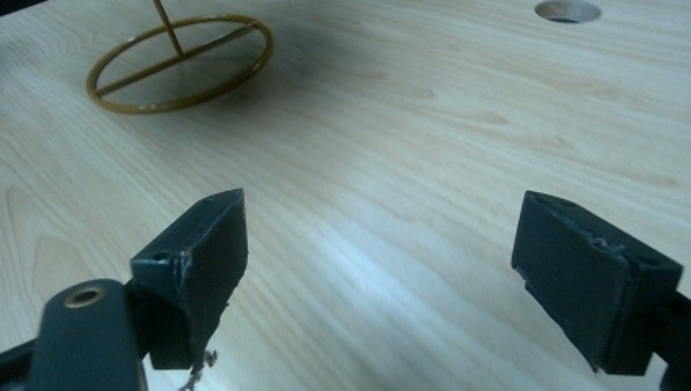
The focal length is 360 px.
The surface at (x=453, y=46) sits 27.7 cm from the camera.
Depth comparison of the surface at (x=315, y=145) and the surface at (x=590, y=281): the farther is the surface at (x=315, y=145).
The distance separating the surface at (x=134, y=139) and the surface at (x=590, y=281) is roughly 25.7 cm.
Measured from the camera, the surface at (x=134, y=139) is 23.5 cm away.
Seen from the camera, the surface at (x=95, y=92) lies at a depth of 27.8 cm.
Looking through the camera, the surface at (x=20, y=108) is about 27.7 cm away.
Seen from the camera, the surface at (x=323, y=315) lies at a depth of 14.2 cm.
